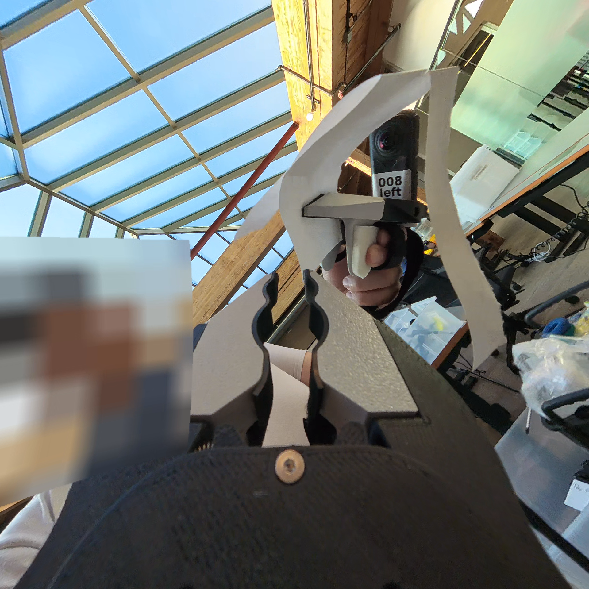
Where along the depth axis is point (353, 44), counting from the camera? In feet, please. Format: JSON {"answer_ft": 11.8}
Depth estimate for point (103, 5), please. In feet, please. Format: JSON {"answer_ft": 8.5}
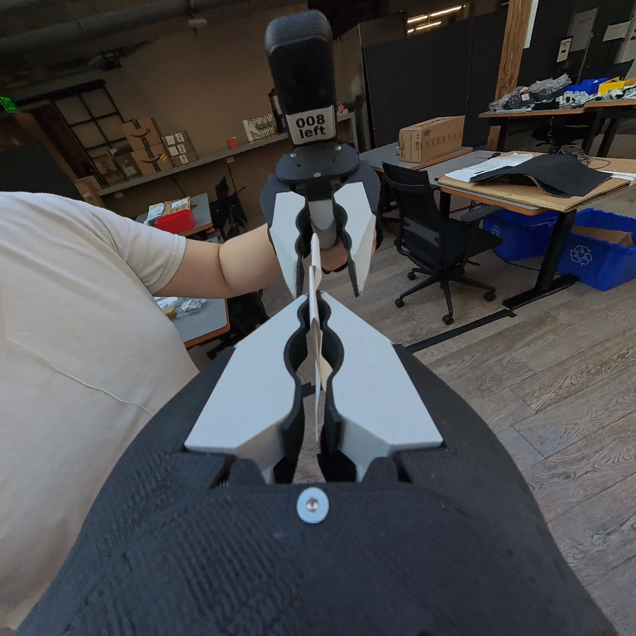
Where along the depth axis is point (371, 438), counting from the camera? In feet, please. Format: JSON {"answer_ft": 0.2}
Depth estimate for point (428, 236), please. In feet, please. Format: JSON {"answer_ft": 5.5}
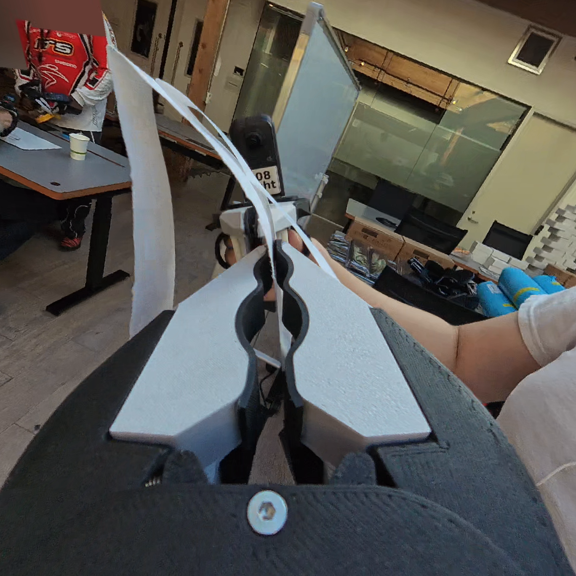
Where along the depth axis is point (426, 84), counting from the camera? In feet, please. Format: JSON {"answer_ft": 14.8}
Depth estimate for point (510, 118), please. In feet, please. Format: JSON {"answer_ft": 14.6}
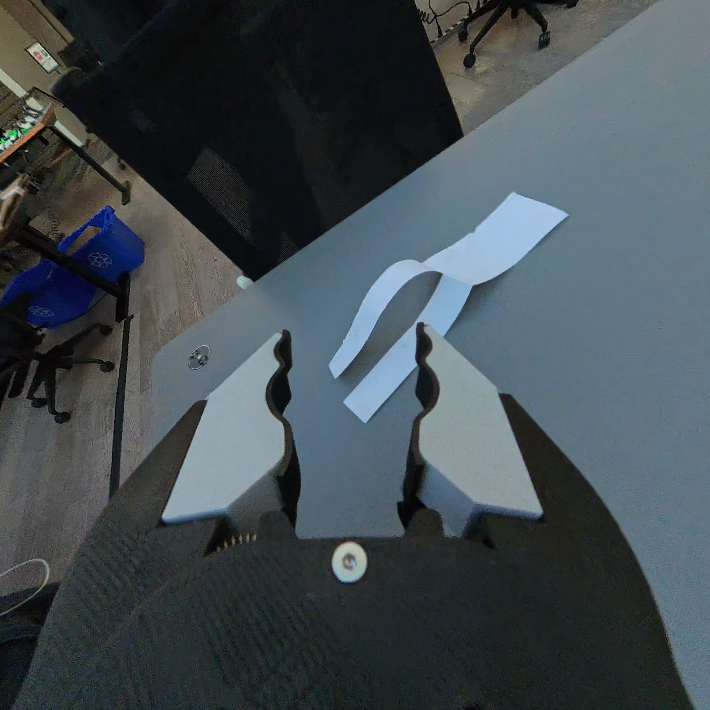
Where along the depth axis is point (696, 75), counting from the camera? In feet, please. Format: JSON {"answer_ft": 1.0}
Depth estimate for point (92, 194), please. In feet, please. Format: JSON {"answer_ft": 12.8}
